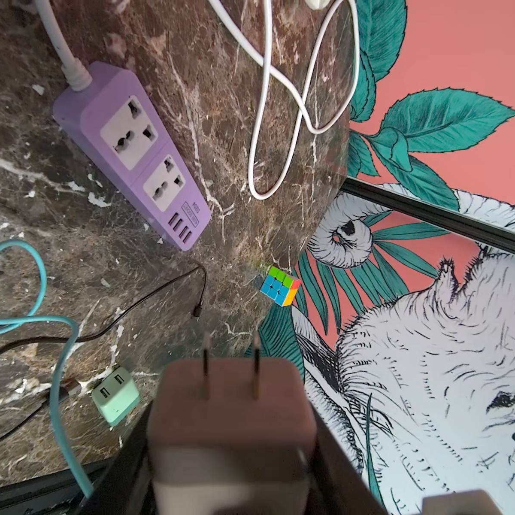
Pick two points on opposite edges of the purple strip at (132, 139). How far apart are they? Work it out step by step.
Actual span ~ 15.5 cm
Opposite edges: (86, 88), (208, 222)
Span in the image = sqrt((208 - 86)**2 + (222 - 88)**2) = 181 px
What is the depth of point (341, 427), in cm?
64.2
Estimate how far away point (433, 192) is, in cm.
71.6
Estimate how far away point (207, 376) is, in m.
0.08
